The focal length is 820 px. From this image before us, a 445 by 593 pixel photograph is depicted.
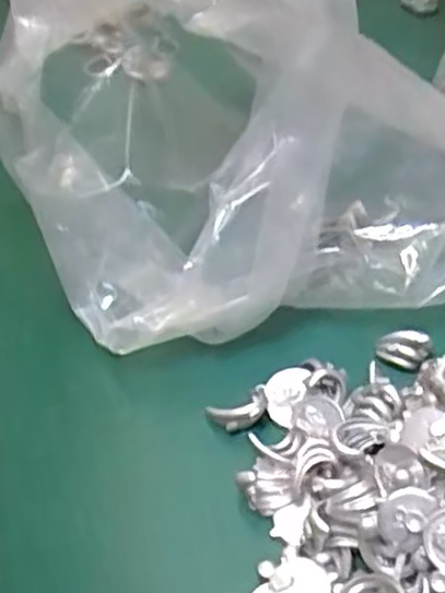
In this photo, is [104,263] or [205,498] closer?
[205,498]

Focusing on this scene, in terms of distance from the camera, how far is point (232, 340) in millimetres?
423

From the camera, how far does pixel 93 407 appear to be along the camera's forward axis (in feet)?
1.38

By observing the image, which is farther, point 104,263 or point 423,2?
point 423,2

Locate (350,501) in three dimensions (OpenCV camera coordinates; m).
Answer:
(0.053, 0.085, 0.335)

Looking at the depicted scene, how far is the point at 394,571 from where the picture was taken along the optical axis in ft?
1.05

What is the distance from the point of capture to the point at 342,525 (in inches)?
13.09

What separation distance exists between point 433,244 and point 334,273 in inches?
2.02

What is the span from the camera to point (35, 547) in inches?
15.10

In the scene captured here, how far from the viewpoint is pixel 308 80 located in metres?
0.36

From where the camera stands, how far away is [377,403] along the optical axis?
37.2cm

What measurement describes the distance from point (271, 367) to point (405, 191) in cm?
14.3

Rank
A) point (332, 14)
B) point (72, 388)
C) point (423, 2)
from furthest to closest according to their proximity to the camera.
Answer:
point (423, 2) > point (72, 388) > point (332, 14)

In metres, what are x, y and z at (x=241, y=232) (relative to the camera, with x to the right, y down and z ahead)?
(0.009, -0.030, 0.392)

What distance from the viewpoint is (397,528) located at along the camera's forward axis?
310 millimetres

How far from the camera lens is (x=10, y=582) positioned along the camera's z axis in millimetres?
375

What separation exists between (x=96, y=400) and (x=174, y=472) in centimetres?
5.8

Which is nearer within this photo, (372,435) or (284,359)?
(372,435)

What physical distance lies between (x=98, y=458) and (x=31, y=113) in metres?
0.18

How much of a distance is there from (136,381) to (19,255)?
0.11 metres

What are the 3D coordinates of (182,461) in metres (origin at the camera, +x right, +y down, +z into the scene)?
(-0.020, 0.082, 0.401)

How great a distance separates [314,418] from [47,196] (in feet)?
0.59

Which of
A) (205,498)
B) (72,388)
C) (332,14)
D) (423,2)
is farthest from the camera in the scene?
(423,2)
